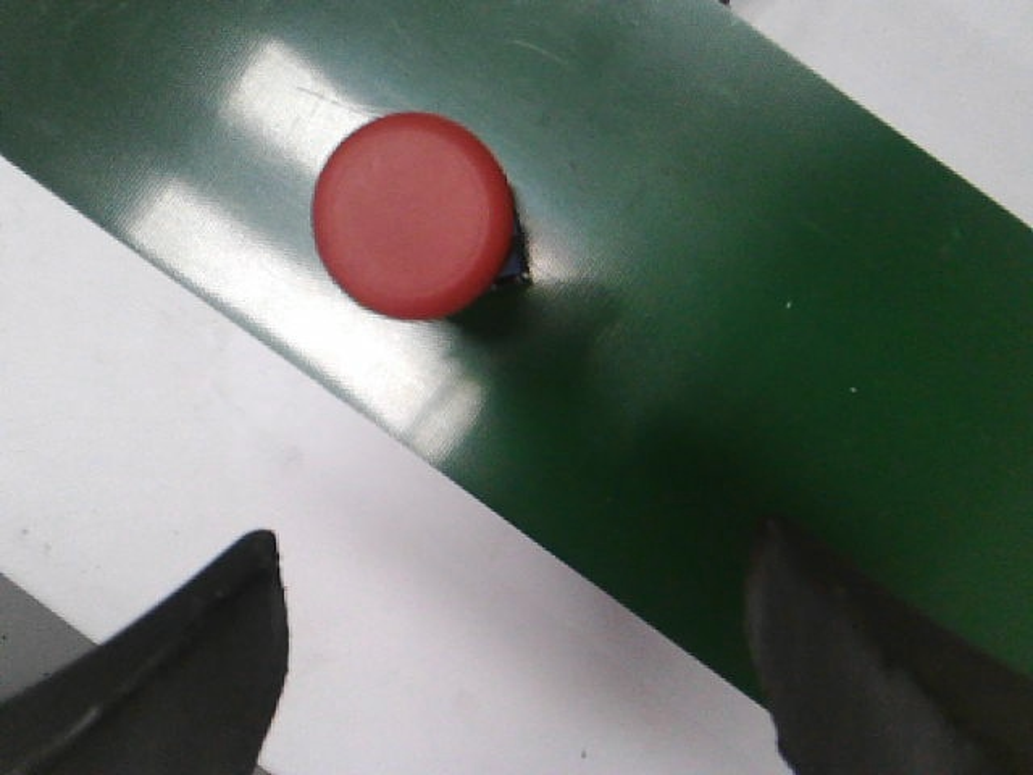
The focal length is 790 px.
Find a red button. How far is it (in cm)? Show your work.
Location: (414, 197)
Endpoints: (414, 113), (414, 318)
Apparent size = 318 - 113 = 205 px
True size ≈ 3.0 cm
Depth = focal length × true size / apparent size = 790 × 3.0 / 205 = 11.6 cm
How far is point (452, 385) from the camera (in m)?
0.222
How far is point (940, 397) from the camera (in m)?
0.217
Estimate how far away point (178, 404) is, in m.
0.297
